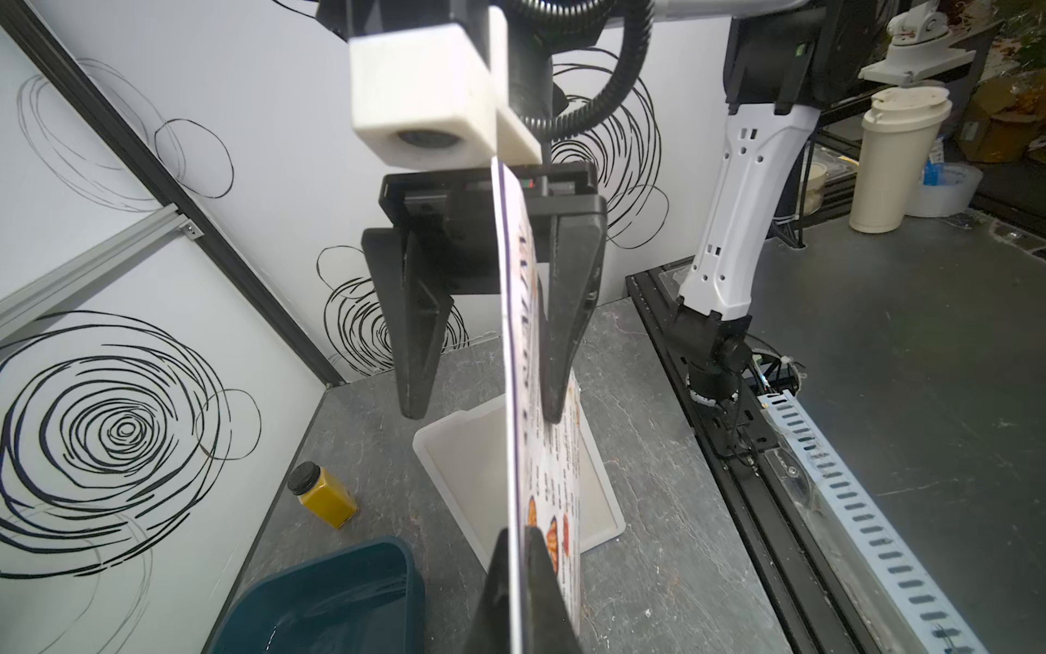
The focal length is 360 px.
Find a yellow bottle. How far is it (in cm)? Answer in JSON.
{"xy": [321, 494], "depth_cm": 52.9}
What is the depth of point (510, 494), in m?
0.081
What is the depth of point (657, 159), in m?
0.638
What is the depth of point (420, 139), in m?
0.103
